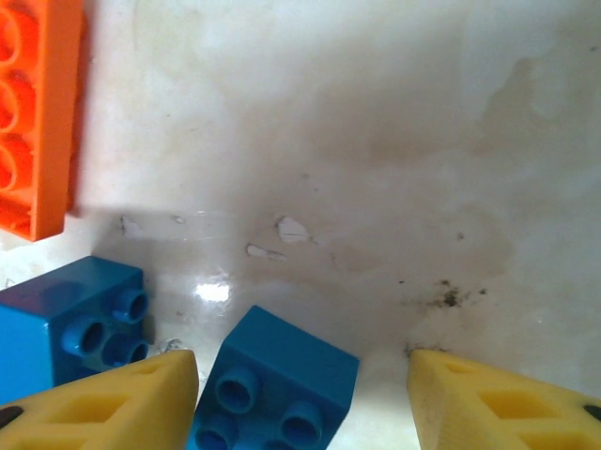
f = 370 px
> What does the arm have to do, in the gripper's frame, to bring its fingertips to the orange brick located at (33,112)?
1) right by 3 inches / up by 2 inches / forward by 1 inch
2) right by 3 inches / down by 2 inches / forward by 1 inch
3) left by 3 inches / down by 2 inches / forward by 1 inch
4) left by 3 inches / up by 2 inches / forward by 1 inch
4
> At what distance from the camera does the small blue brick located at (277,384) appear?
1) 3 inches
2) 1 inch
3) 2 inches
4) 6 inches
1
